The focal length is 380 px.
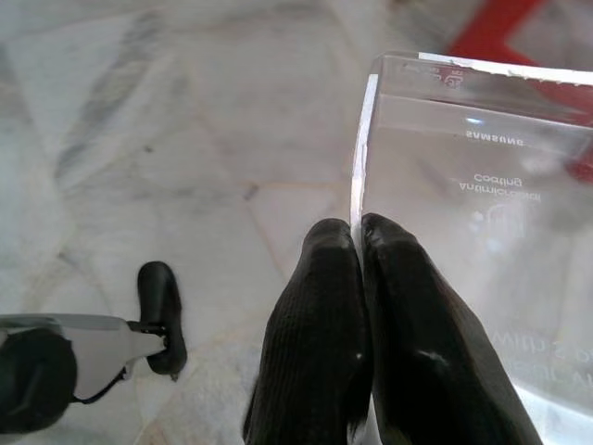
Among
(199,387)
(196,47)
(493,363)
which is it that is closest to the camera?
(493,363)

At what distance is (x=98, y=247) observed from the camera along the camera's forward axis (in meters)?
0.725

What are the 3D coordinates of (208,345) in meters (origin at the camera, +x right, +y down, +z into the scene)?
(-0.157, 0.230, 0.684)

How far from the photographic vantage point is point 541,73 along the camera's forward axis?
12.9 centimetres

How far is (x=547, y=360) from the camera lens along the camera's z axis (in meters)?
0.113

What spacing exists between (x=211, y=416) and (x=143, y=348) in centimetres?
24.0

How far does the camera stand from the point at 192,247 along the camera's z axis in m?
0.709

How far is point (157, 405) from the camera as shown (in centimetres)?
67.1

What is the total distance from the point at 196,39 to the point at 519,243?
2.806 feet

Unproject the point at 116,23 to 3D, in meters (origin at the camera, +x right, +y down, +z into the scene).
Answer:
(-0.395, -0.433, 0.834)

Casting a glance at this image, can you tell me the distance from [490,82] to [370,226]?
0.086 metres

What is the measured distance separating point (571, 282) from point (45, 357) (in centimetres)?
37.4

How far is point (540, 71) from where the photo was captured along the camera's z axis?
0.130m

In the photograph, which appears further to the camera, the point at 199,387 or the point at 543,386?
the point at 199,387

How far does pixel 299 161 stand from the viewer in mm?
724

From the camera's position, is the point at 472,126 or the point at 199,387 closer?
the point at 472,126

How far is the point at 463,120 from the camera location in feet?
0.467
